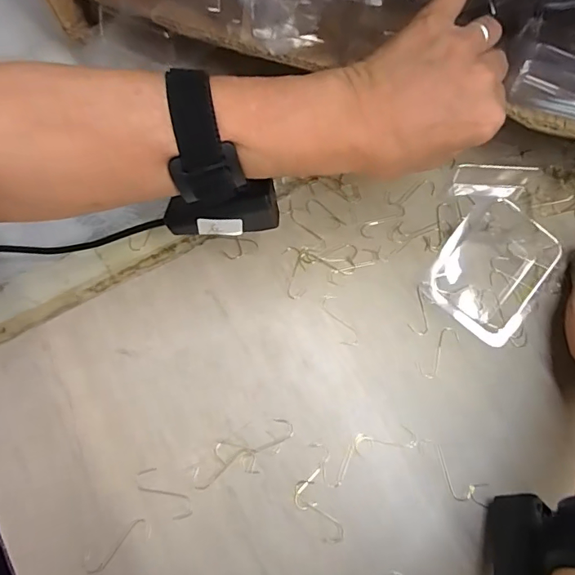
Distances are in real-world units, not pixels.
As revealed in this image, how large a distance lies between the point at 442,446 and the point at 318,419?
0.277 ft

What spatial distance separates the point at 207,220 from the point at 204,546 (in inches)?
7.98

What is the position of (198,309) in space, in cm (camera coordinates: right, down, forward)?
(-6.4, 1.7, 33.4)

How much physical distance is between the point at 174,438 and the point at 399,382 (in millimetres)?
156

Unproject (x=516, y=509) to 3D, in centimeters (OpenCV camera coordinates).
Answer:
(13.5, 13.1, 25.7)

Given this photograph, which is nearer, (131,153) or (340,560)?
(131,153)

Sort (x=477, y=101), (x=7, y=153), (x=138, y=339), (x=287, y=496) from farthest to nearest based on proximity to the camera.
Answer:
(x=138, y=339) → (x=287, y=496) → (x=477, y=101) → (x=7, y=153)

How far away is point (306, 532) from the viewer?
274 mm

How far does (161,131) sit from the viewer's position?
0.23 meters

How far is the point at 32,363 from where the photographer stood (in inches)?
12.52

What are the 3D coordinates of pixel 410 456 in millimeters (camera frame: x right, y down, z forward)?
(81, 112, 293)

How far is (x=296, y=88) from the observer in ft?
0.82

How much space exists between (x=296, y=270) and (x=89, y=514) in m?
0.21

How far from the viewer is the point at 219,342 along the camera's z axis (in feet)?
1.06

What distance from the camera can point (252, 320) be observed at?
33.1cm

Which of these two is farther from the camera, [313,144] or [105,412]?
[105,412]

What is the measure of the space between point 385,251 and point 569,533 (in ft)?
0.70

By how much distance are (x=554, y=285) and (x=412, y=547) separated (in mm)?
217

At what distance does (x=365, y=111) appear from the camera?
25.5cm

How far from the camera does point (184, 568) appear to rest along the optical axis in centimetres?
26.8

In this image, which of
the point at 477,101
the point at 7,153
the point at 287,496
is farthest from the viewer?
the point at 287,496

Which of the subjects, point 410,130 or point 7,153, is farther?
point 410,130

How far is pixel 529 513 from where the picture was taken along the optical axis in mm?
251
